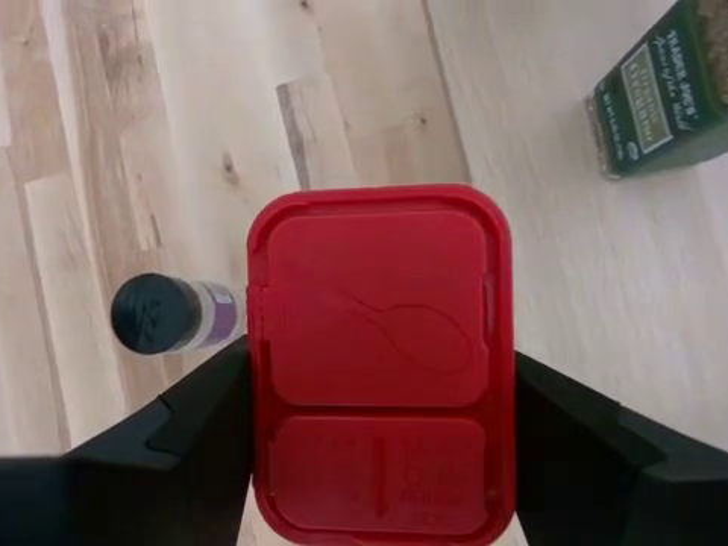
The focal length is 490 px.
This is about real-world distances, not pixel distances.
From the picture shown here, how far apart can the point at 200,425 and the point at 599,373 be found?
0.193m

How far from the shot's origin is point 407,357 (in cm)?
8.5

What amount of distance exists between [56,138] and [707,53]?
0.427 metres

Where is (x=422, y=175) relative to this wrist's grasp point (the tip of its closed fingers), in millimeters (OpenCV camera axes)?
(41, -93, 264)

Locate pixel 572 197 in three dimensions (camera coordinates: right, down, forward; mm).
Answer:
(90, -33, 221)

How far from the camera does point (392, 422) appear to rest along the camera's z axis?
0.278ft

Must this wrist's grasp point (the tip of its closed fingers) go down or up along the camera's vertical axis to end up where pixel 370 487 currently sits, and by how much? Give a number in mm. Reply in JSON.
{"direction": "down", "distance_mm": 18}

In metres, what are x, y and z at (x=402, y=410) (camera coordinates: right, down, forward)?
(0.007, 0.024, 0.086)

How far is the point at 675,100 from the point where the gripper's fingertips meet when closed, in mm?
136

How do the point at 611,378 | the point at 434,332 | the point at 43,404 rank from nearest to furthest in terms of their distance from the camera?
the point at 434,332 < the point at 611,378 < the point at 43,404

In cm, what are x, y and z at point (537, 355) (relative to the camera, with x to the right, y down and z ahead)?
(7.4, 3.5, 21.5)

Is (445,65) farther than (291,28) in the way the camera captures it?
No

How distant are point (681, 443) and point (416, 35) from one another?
1.238 ft

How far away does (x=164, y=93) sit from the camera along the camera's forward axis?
15.20 inches

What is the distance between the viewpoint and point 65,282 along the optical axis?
1.232 feet

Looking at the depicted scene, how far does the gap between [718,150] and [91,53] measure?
43.1 cm

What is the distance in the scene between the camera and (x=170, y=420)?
0.214 ft

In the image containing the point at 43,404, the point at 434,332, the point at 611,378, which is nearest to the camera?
the point at 434,332

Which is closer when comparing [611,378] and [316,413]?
[316,413]

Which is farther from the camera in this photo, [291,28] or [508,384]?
[291,28]

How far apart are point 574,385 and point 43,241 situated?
1.377 feet

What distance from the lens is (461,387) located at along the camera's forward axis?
0.084 metres

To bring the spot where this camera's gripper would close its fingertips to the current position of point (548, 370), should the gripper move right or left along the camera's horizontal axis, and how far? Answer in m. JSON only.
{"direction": "right", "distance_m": 0.031}

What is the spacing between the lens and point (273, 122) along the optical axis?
0.381 m

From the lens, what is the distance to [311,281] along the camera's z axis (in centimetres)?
8.7

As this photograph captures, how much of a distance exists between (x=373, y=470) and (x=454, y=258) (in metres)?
0.039

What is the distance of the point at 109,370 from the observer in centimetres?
36.8
